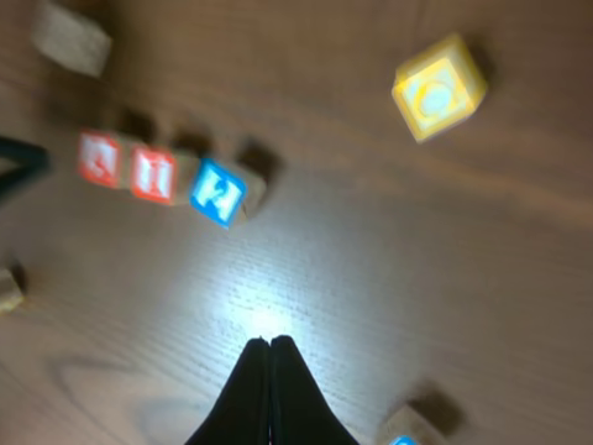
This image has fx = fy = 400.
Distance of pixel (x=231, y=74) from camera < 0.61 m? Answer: Yes
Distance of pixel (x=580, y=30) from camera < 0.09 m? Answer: No
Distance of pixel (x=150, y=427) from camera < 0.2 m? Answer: No
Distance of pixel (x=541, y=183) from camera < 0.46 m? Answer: Yes
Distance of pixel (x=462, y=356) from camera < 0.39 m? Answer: Yes
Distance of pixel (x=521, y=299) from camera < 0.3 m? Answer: Yes
